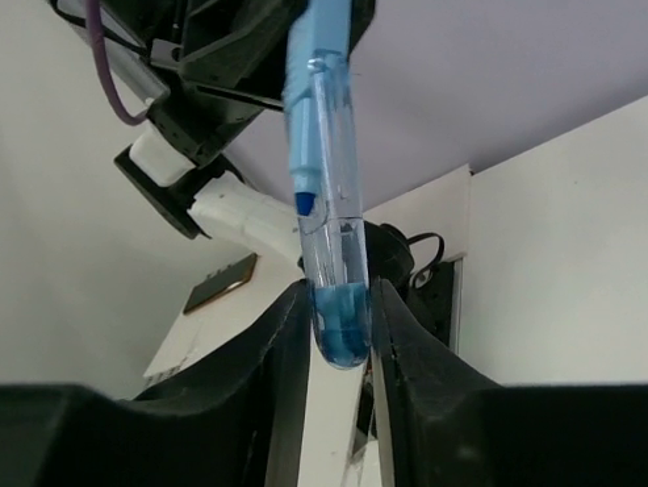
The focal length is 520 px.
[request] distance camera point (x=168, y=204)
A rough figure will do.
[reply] About 23in.
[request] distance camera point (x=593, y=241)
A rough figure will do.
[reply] About 18in.
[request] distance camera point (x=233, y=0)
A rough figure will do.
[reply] About 7in.
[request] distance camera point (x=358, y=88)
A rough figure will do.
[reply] About 26in.
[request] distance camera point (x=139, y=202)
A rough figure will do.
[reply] About 37in.
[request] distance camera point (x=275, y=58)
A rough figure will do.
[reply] About 7in.
